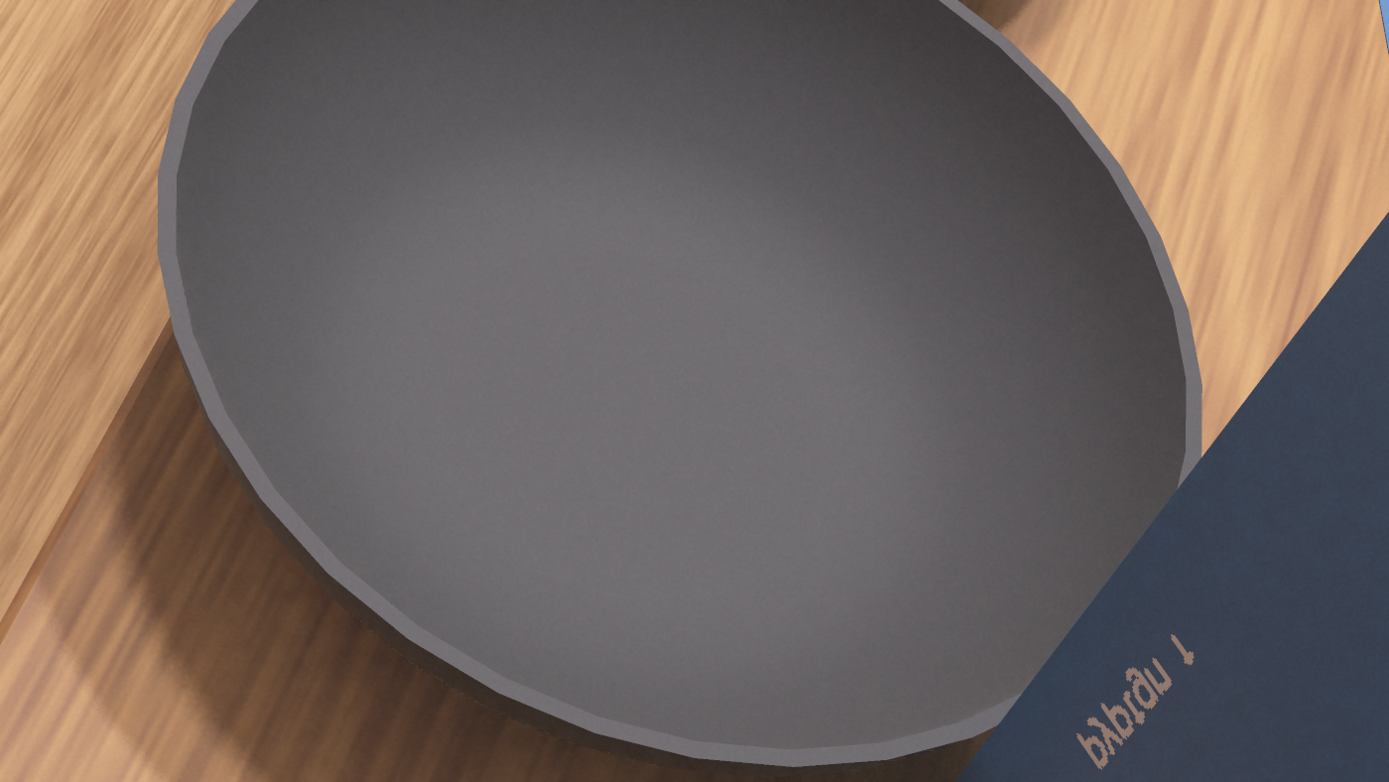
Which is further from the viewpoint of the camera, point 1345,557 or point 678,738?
point 678,738

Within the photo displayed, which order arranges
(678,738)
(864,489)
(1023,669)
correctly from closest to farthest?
(678,738), (1023,669), (864,489)

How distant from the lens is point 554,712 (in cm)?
55.6

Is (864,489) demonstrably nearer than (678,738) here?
No

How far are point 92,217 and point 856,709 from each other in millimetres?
894

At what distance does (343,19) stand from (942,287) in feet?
0.391

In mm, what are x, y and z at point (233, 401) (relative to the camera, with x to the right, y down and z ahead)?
(-75, 2, 596)

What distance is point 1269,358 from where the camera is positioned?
27.82 inches

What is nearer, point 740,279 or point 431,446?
point 431,446

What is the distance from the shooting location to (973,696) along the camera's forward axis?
1.977 feet

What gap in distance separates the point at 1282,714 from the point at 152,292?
0.978 meters

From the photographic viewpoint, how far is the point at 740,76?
67.8 centimetres

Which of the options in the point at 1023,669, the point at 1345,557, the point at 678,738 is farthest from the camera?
the point at 1023,669

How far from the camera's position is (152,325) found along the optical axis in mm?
1433

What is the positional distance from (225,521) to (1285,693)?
0.623ft

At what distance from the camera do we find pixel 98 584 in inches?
23.52

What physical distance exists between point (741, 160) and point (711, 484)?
69 mm

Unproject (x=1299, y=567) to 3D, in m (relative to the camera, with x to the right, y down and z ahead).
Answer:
(0.082, 0.024, 0.501)

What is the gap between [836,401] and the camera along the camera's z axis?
66.2cm

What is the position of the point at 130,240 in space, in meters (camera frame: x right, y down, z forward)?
(-0.222, -0.059, 1.453)

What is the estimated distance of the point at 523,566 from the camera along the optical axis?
0.620m

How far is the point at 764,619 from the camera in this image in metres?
0.629

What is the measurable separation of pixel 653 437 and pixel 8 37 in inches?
35.50
